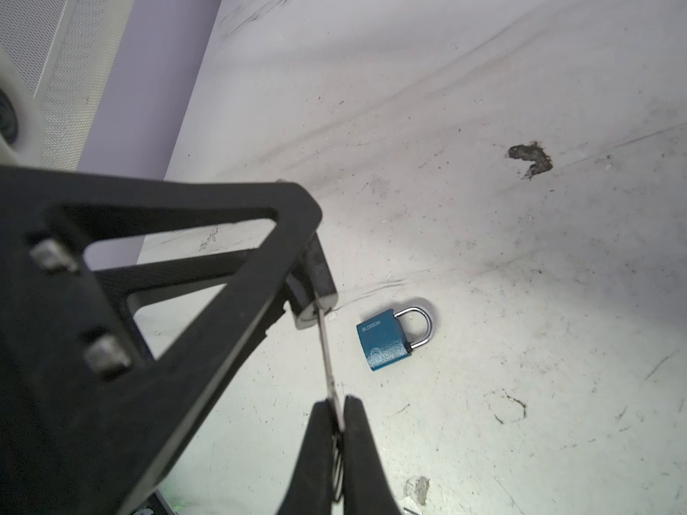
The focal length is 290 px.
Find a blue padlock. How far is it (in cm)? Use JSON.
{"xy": [384, 340], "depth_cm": 23.4}
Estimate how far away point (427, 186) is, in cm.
25.5
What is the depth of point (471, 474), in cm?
19.9
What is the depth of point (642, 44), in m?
0.20
